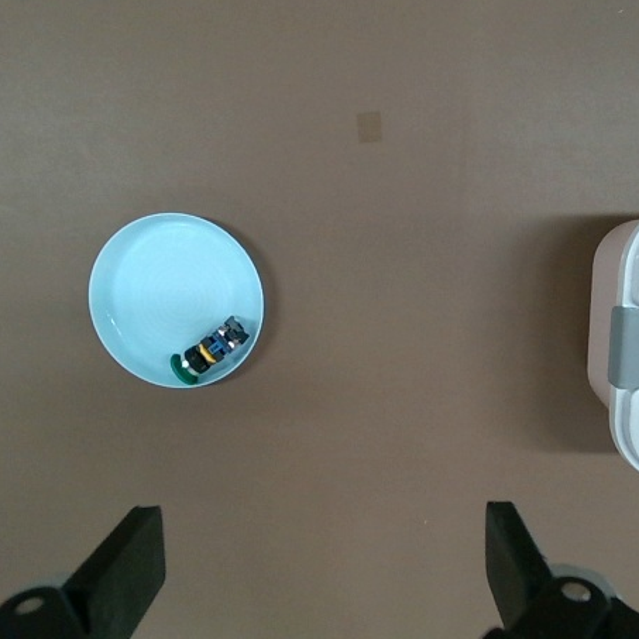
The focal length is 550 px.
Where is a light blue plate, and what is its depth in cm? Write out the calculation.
Position in the image: (171, 275)
Opposite edges: (89, 300), (263, 300)
Span in pixels = 263 - 89 = 174 px
Physical span ≈ 18.5 cm
Depth = focal length * physical span / span in pixels = 550 * 18.5 / 174 = 58.5 cm
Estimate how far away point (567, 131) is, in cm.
54.4
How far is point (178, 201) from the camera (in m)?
0.57
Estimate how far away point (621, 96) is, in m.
0.54
